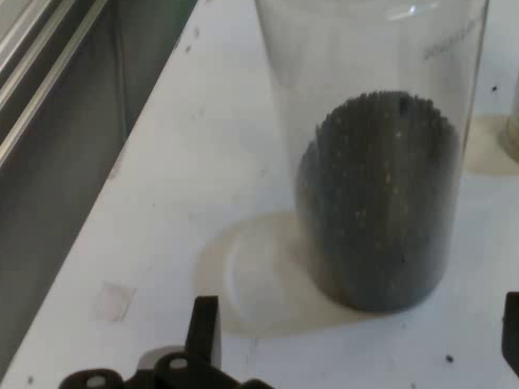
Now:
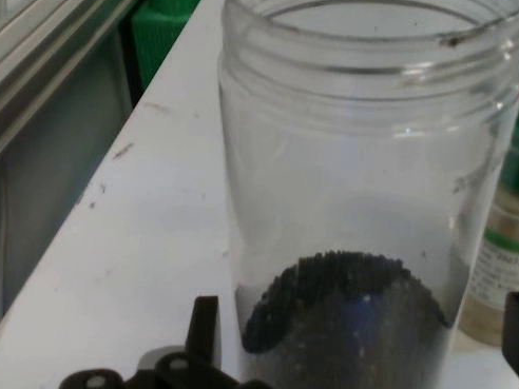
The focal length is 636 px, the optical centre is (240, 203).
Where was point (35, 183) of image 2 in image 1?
[145, 19]
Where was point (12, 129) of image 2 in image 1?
out of view
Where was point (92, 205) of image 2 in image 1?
[187, 48]
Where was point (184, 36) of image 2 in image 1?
out of view
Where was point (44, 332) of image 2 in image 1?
[154, 159]
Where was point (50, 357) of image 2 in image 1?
[159, 179]
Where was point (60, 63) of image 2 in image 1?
out of view
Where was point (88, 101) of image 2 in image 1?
out of view
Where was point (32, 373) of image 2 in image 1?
[146, 190]
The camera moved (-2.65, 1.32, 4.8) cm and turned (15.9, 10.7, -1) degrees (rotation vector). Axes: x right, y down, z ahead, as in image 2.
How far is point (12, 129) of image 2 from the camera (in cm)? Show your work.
Same point in image 1: out of view, so can't triangulate
Depth ≈ 53.5 cm
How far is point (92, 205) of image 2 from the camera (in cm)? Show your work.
Same point in image 1: (187, 48)
Lens distortion: small
Without the rotation = (187, 48) rotated by (-15.9, -10.7, 1) degrees = (68, 224)
Disparity in x = 68 - 92 = -24 px
Pixels from centre = 68 - 240 = -172 px
Depth = (focal length * move right - pixels from centre * move ahead) / disparity = (636 * (-2.65) - (-172) * 4.8) / (-24) = (-1685.4 - (-825.6)) / (-24) = -859.8 / (-24) = 35.8 cm
